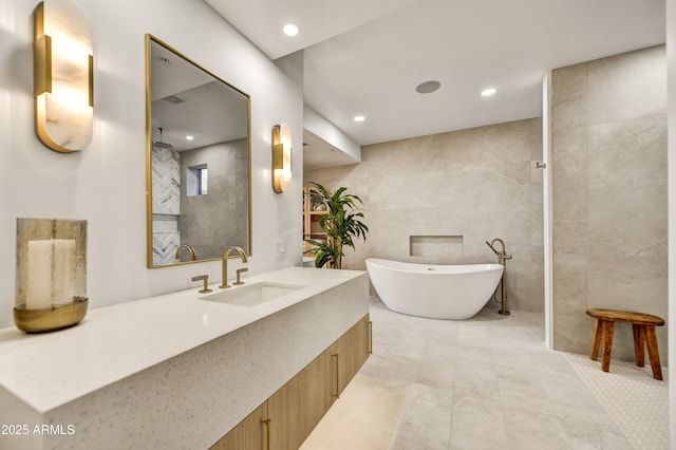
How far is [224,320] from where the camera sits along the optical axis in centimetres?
91

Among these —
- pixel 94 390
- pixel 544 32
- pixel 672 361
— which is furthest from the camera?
pixel 544 32

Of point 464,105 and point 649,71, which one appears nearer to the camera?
point 649,71

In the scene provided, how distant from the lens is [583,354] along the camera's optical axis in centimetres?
251

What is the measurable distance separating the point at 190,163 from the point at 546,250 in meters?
3.21

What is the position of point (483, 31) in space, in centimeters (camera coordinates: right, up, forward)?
(113, 151, 210)

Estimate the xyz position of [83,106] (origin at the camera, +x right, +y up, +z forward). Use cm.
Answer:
(-95, 45, 101)

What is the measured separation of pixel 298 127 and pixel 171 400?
7.15 ft

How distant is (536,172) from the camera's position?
3721 millimetres

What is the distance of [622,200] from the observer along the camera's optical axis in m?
2.34

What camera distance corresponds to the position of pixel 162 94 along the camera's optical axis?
1353 millimetres

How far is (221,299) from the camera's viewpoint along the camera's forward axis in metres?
1.41

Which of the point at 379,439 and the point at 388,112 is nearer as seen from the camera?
the point at 379,439

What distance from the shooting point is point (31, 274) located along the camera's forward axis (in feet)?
2.53

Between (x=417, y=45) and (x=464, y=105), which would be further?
(x=464, y=105)

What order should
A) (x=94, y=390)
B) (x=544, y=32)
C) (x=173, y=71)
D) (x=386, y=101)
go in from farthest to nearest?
(x=386, y=101) → (x=544, y=32) → (x=173, y=71) → (x=94, y=390)

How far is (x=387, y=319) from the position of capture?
3523 millimetres

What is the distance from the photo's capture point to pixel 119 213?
3.85 feet

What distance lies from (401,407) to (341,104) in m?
3.12

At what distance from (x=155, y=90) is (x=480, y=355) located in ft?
10.3

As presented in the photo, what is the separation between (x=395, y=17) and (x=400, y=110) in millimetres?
1592

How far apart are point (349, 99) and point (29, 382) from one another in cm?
330

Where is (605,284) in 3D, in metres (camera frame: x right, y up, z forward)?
(2.41, -0.54, 2.42)
